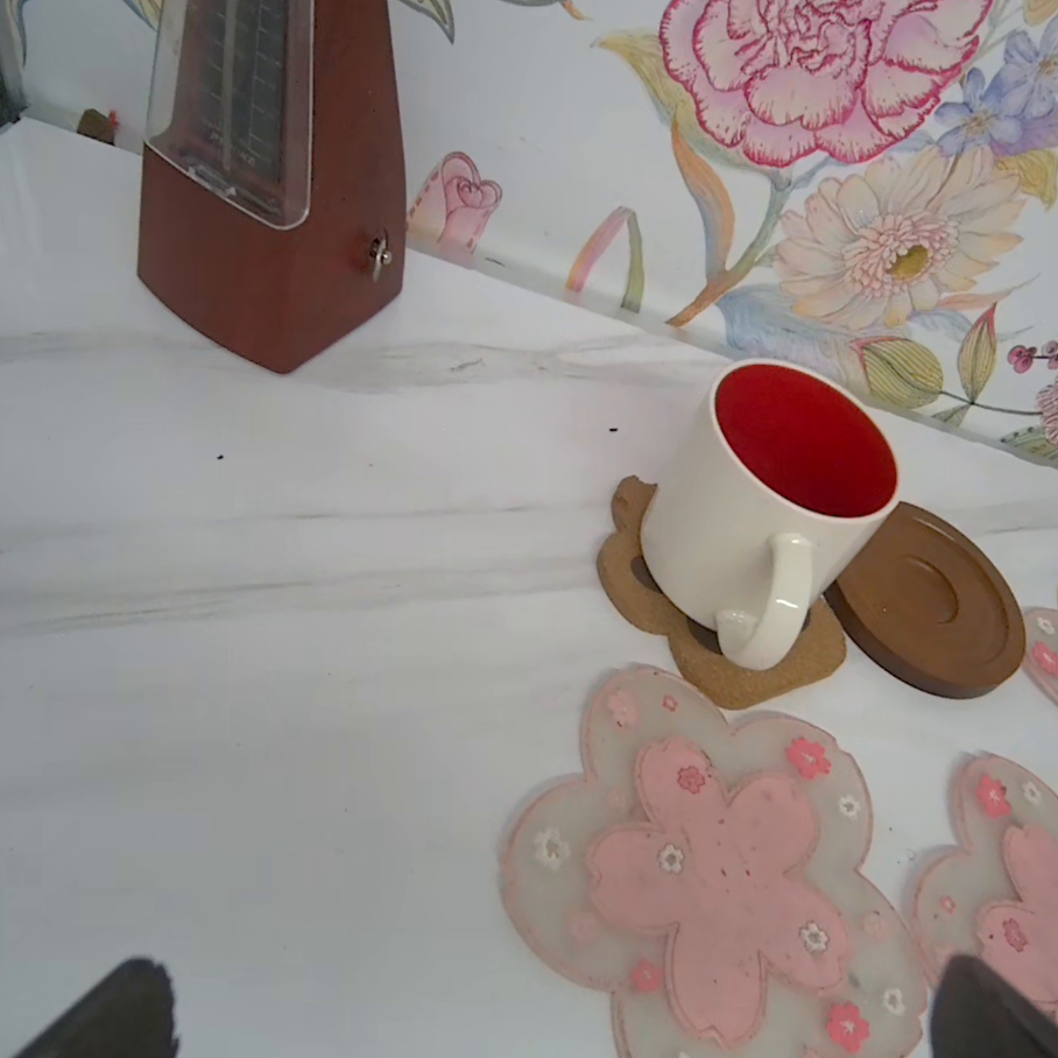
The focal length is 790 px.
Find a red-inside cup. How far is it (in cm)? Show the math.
Pixel: (801, 431)
Opposite edges: (721, 383), (894, 498)
Apparent span = √((894 - 721)² + (498 - 383)²) = 208 px
Real span ≈ 8.0 cm
Depth = focal length × real span / apparent span = 790 × 8.0 / 208 = 30.4 cm
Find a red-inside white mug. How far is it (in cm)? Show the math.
Pixel: (769, 554)
Opposite edges: (683, 611), (843, 392)
Apparent span = √((843 - 683)² + (611 - 392)²) = 271 px
Real span ≈ 10.9 cm
Depth = focal length × real span / apparent span = 790 × 10.9 / 271 = 31.8 cm
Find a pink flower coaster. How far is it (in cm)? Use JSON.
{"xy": [684, 888], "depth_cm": 27.8}
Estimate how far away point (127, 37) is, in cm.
44.5
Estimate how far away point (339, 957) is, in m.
0.24
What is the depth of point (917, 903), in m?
0.30
